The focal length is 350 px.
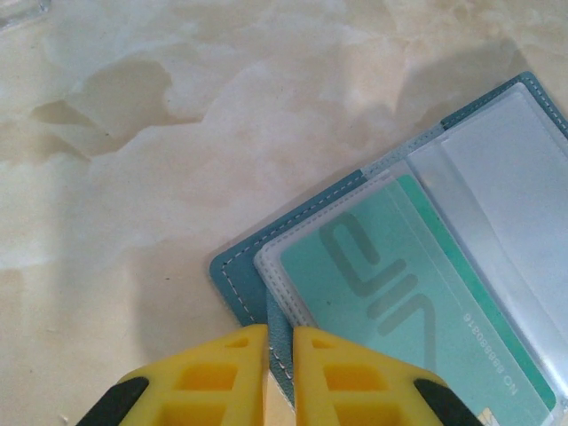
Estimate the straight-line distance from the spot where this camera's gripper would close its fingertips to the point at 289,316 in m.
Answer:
0.008

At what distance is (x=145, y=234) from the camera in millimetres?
97

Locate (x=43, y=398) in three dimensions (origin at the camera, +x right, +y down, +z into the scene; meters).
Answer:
(-0.055, 0.043, 0.081)

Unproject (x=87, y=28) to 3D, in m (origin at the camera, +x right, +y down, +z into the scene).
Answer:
(-0.059, -0.058, 0.107)

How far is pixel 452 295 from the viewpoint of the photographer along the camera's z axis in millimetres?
107

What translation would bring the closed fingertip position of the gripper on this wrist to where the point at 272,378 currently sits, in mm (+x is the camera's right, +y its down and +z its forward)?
(-2, 10, 1)

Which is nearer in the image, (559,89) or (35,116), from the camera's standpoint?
(35,116)

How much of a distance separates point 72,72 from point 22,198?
0.040m

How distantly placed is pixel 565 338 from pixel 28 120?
7.03 inches

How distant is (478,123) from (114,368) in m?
0.144

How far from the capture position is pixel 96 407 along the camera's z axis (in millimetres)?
55

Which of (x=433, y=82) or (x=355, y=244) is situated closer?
(x=355, y=244)

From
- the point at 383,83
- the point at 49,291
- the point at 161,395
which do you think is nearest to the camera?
the point at 161,395

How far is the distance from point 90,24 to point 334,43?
84 millimetres

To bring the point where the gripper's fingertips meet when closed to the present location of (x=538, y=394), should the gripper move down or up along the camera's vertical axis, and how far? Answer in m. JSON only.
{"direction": "down", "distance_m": 0.021}

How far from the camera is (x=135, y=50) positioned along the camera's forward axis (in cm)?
11.0

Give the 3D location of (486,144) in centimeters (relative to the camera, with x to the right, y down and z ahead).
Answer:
(7.8, -2.7, 12.9)

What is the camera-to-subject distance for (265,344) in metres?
0.083

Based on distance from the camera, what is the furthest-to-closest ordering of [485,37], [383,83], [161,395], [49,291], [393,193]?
[485,37], [383,83], [393,193], [49,291], [161,395]

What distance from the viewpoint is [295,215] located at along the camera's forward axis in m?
0.107

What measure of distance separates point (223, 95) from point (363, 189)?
5.5cm

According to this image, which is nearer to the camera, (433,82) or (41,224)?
(41,224)

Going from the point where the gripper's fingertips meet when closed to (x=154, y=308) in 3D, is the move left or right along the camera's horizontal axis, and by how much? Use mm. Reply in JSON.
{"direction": "left", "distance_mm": 34}

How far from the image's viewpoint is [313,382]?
63 mm

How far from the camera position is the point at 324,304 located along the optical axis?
0.096 metres

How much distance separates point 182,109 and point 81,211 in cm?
4.3

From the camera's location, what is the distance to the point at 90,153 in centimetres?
9.8
